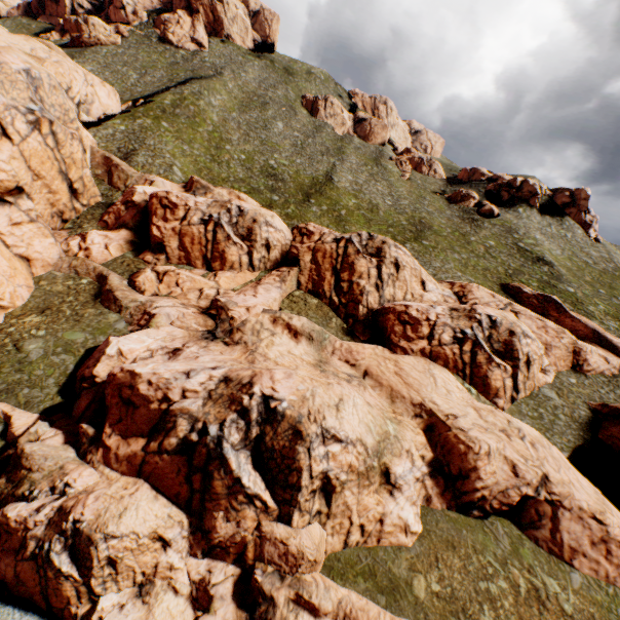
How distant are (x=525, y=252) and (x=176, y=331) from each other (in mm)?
60875

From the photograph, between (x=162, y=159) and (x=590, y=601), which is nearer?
(x=590, y=601)

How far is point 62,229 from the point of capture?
37947mm

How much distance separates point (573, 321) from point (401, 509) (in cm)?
3750

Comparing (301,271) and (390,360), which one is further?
(301,271)

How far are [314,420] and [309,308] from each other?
62.4 feet

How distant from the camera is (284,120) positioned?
256 feet

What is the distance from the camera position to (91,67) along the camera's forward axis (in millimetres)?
70114

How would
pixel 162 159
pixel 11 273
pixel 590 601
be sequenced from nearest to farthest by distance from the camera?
1. pixel 590 601
2. pixel 11 273
3. pixel 162 159

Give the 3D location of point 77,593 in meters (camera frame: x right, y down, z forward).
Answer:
(-10.53, 12.83, 14.92)

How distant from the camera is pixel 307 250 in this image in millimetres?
40646

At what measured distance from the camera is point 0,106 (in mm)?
28778

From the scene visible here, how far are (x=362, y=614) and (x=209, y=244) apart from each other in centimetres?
3414

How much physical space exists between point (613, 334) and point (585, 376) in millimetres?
13149

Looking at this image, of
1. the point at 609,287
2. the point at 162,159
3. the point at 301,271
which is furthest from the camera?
the point at 609,287

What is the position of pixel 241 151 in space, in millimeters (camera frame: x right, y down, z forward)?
(-13730, -31850, 65009)

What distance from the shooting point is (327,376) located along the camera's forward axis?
2535 cm

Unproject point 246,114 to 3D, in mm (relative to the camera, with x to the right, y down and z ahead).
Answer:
(-14422, -44587, 73688)

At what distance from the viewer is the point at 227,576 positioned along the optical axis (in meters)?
16.6

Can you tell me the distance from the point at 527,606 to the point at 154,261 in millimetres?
41388

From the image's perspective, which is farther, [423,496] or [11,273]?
[11,273]

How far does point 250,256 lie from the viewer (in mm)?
39187

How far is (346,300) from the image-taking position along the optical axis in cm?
3726
